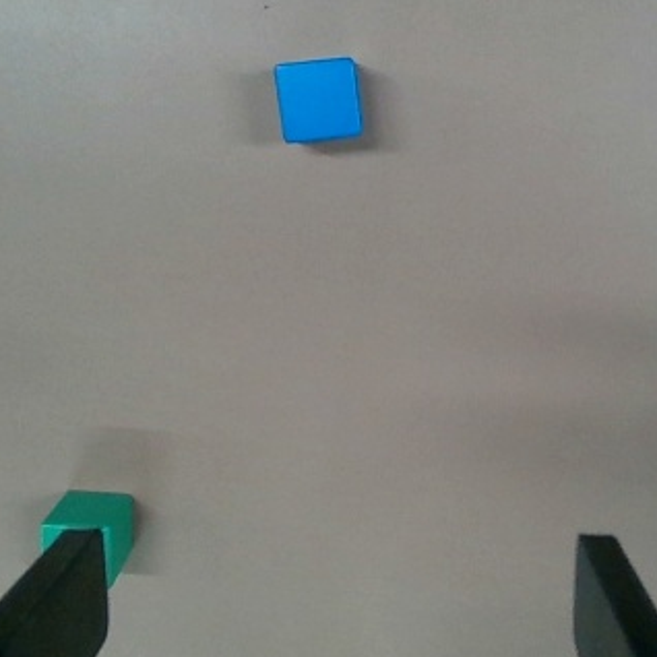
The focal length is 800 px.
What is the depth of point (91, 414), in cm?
58.9
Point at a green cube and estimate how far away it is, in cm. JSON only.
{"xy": [81, 509], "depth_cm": 57.3}
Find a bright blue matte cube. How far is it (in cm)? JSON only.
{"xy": [317, 89], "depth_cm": 50.0}
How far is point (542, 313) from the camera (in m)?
0.585
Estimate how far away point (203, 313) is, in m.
0.576
